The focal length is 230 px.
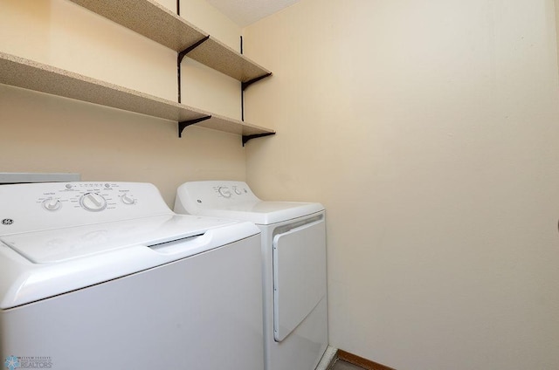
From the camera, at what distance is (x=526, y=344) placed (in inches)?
40.6

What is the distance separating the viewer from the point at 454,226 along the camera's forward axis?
1178 millimetres

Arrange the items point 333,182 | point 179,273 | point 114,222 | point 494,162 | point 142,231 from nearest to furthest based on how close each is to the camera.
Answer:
point 179,273 → point 142,231 → point 114,222 → point 494,162 → point 333,182

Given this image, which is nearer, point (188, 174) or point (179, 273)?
point (179, 273)

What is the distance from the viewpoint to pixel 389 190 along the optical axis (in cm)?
134

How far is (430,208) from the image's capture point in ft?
4.06

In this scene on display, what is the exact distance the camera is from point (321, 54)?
1.57 metres

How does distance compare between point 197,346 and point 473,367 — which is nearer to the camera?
point 197,346

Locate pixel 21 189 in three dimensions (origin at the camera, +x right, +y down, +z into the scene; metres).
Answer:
(-0.88, 0.02, 0.79)

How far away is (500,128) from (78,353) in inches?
64.9

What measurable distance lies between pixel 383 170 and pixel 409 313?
81 centimetres

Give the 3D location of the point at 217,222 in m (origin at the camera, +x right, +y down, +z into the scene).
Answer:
(-0.23, 0.14, 0.86)

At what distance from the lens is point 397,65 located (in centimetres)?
132

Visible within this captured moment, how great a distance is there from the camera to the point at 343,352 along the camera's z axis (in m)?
1.47

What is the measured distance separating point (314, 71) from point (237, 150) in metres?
0.83

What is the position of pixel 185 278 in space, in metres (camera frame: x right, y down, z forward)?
(-0.25, 0.25, 0.61)

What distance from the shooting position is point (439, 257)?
1.21m

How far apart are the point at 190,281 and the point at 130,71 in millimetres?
1220

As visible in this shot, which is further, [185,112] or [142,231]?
[185,112]

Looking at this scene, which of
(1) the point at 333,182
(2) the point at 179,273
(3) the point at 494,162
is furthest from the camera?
(1) the point at 333,182

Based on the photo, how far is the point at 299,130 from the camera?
166 centimetres

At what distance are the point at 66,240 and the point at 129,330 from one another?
0.31 meters

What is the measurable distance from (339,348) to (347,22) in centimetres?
209
